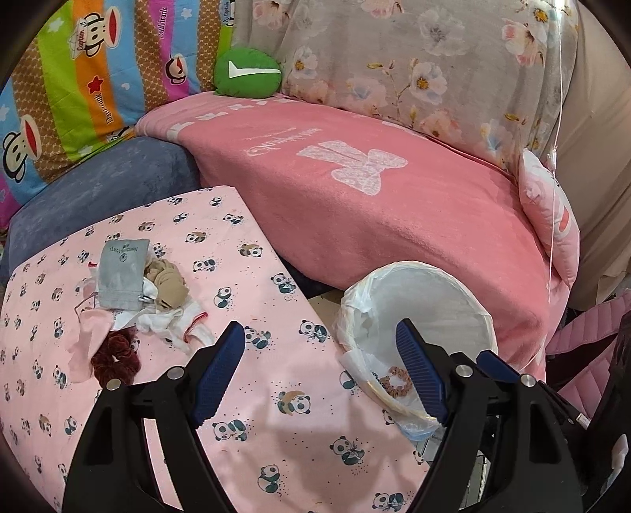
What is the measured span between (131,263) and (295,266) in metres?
0.392

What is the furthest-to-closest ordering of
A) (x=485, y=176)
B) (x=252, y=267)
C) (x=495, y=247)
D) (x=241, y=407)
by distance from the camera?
1. (x=485, y=176)
2. (x=495, y=247)
3. (x=252, y=267)
4. (x=241, y=407)

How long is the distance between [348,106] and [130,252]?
1.046 meters

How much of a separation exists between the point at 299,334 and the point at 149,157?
71.9 centimetres

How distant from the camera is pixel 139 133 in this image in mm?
689

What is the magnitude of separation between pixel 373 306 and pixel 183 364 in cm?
30.4

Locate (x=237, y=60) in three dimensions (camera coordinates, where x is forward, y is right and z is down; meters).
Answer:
(0.840, -0.409, -0.967)

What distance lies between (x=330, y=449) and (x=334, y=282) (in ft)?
1.244

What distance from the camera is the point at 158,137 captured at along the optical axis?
2.154ft

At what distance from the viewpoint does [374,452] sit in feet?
0.624

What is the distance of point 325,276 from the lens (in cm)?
54.5

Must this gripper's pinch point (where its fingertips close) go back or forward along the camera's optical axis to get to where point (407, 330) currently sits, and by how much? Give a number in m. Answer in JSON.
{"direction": "back", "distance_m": 0.027}

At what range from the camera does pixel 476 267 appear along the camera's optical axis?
0.372 m

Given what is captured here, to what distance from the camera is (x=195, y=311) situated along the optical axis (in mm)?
257

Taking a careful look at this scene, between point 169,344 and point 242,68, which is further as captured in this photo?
point 242,68

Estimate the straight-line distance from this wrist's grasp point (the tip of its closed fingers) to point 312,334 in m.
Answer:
0.162

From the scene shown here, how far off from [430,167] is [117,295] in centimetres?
75.0

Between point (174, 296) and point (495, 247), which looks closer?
point (174, 296)

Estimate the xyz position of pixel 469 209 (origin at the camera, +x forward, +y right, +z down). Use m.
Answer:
(0.491, 0.351, -0.116)

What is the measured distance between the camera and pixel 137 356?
0.700 feet

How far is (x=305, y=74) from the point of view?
900 mm

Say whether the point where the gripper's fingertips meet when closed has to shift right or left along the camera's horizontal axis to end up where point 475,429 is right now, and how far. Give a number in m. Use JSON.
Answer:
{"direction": "right", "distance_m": 0.044}

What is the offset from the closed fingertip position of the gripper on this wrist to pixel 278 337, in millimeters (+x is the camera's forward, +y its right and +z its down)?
(143, -50, 58)

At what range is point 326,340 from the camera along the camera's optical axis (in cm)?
28.1

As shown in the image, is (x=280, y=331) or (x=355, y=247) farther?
(x=355, y=247)

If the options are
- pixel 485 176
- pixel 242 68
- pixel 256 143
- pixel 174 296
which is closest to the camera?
pixel 174 296

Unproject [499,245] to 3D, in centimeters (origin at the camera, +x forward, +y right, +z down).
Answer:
(42.2, 38.4, -2.9)
